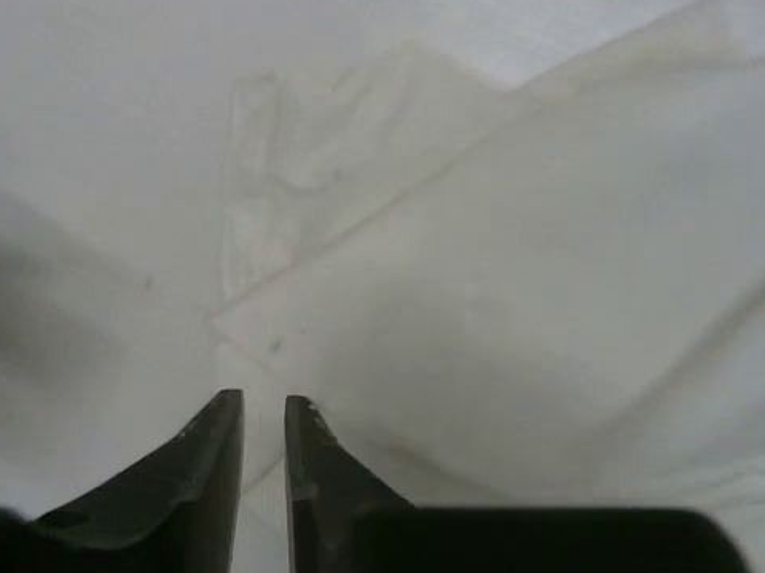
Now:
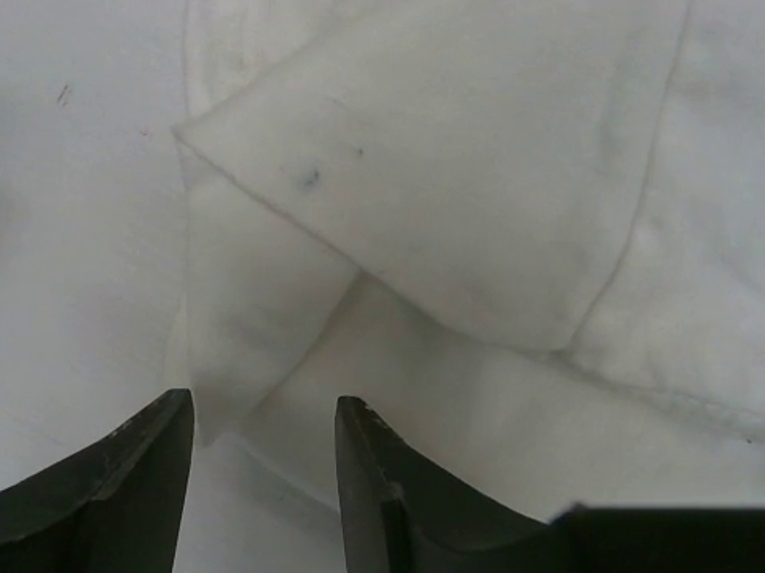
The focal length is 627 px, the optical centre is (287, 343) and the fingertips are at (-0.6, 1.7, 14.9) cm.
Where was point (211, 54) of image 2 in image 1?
[235, 265]
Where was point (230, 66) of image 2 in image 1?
[245, 272]
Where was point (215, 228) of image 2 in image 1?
[232, 369]
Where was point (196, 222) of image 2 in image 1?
[216, 367]
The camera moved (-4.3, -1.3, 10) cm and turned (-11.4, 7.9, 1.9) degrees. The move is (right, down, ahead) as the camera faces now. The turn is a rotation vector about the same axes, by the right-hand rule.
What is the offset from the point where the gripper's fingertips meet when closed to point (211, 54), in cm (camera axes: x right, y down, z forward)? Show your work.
Match in image 1: (235, 265)
Lens distortion: small
Corrected for the turn = (235, 265) rotated by (11.4, -7.9, -1.9) degrees = (137, 133)
Disparity in y = 133 - 54 = 79 px
Pixels from centre = 133 - 343 = -210 px
Depth = (focal length × move down - pixels from centre × move ahead) / disparity = (627 × (-1.3) - (-210) × 10) / 79 = (-815.1 - (-2100)) / 79 = 1284.9 / 79 = 16.3 cm
Right of the camera = (x - centre x) × depth / focal length = (211 - 287) × 16.3 / 627 = -2.0 cm
Down from the camera = (y - centre y) × depth / focal length = (54 - 343) × 16.3 / 627 = -7.5 cm
Offset = (right, down, depth) - fingertips = (-2.0, -7.5, 16.3) - (-0.6, 1.7, 14.9) = (-1.4, -9.2, 1.4) cm
Between the fingers? no
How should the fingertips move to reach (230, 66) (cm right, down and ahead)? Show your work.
Match in image 1: (245, 272)
Lens distortion: small
Corrected for the turn = (245, 272) rotated by (11.4, -7.9, -1.9) degrees = (148, 141)
Disparity in x = 148 - 230 = -82 px
Pixels from centre = 148 - 287 = -139 px
Depth = (focal length × move right - pixels from centre × move ahead) / disparity = (627 × (-4.3) - (-139) × 10) / (-82) = (-2696.1 - (-1390)) / (-82) = -1306.1 / (-82) = 15.9 cm
Right of the camera = (x - centre x) × depth / focal length = (230 - 287) × 15.9 / 627 = -1.4 cm
Down from the camera = (y - centre y) × depth / focal length = (66 - 343) × 15.9 / 627 = -7.0 cm
Offset = (right, down, depth) - fingertips = (-1.4, -7.0, 15.9) - (-0.6, 1.7, 14.9) = (-0.8, -8.7, 1.0) cm
Between the fingers? no
